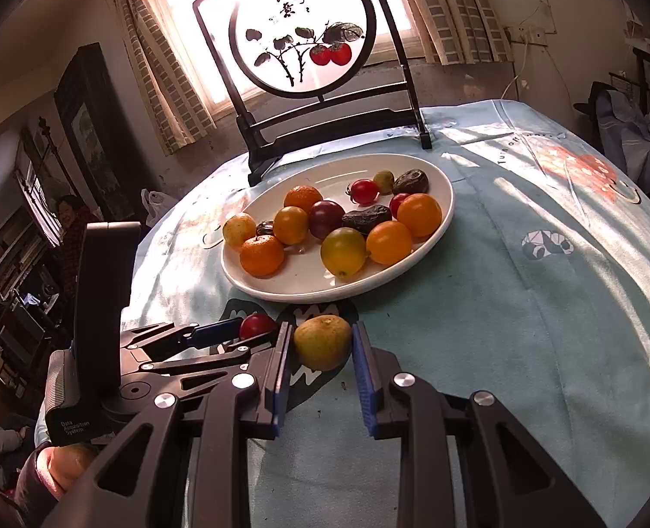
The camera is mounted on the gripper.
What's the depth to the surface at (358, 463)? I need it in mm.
approx. 122mm
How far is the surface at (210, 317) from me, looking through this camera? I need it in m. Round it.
approx. 0.26m
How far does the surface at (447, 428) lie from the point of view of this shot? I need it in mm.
approx. 62mm
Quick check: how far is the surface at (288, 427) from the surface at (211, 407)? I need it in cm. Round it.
approx. 11cm
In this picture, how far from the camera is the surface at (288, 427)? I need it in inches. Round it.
approx. 6in
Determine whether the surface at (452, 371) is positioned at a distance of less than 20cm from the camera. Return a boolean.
true
